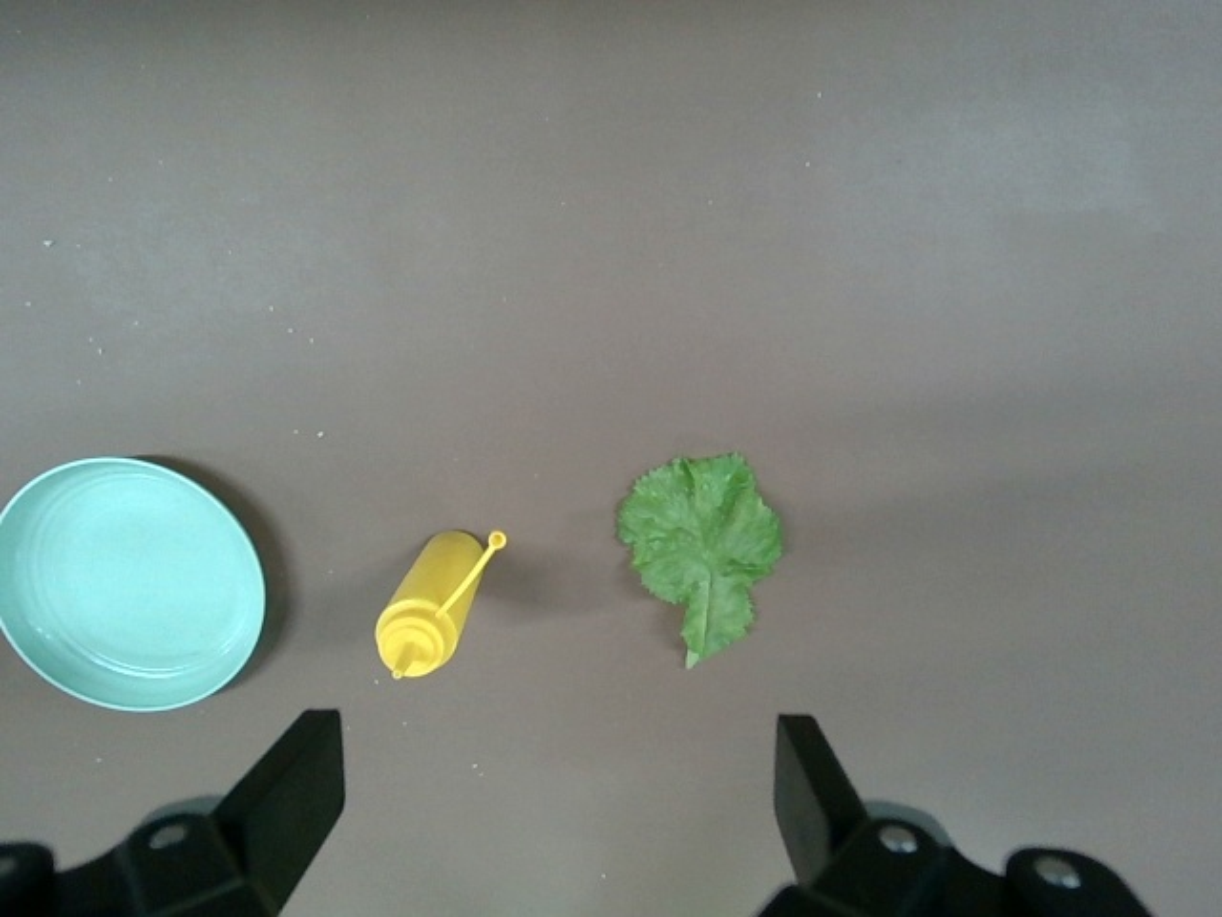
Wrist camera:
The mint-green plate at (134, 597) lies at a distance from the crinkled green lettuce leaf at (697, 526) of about 43 cm.
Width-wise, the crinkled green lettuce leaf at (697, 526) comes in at 11 cm.
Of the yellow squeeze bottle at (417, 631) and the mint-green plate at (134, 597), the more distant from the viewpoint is the mint-green plate.
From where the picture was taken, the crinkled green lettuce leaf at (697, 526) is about 56 cm away.
